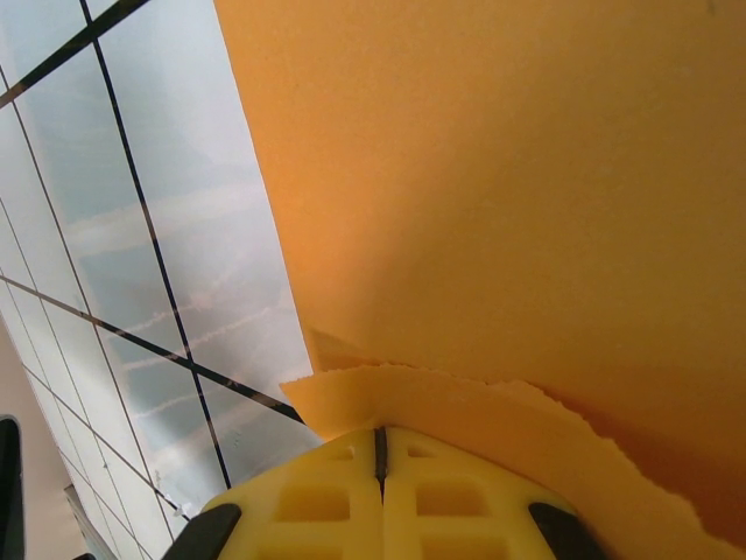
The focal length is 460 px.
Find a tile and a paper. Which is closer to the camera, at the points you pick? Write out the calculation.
Tile: at (188, 131), depth ~ 10.6 cm
Paper: at (508, 425), depth ~ 7.1 cm
Compare the depths: 7.1 < 10.6
Closer: paper
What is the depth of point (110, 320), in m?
0.199
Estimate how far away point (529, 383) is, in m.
0.066
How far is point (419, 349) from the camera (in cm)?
7.8
